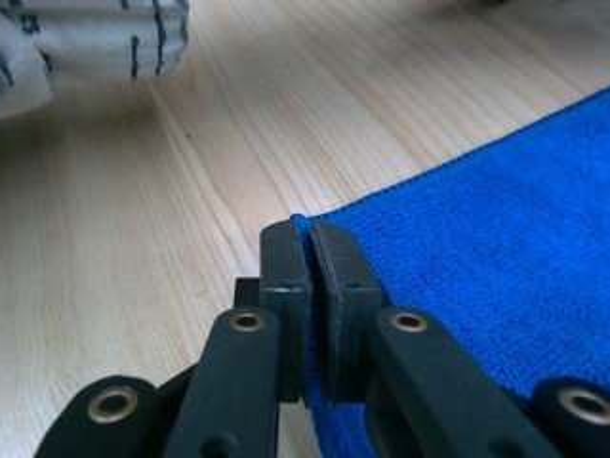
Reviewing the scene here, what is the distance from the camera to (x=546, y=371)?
9.2 centimetres

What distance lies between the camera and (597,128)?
0.141m

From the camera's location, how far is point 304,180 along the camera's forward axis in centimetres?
14.7

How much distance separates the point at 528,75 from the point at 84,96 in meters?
0.185

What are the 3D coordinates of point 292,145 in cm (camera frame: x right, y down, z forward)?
(-0.5, -3.1, 15.5)

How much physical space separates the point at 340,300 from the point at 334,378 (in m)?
0.015

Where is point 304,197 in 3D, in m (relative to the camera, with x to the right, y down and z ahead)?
(-0.001, -0.011, 0.143)

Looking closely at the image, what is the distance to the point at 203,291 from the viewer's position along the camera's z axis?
12.5cm

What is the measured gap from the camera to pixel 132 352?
11.5 cm

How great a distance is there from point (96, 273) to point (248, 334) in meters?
0.085

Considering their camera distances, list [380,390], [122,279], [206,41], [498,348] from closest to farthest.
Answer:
1. [380,390]
2. [498,348]
3. [122,279]
4. [206,41]

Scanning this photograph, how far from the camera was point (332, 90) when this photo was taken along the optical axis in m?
0.171

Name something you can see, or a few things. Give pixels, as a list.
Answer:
- cloth (304, 233)

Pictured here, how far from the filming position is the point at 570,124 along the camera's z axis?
14.5cm

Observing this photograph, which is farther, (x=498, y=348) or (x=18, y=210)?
(x=18, y=210)

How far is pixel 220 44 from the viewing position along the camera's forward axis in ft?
0.612

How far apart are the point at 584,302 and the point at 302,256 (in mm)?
66
